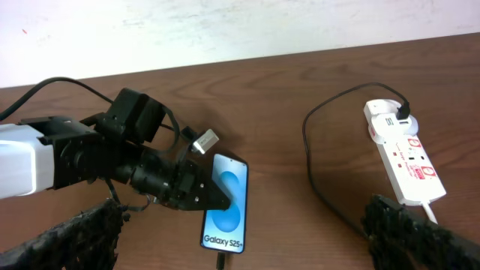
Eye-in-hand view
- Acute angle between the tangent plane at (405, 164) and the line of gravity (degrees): 85
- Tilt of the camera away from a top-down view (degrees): 37
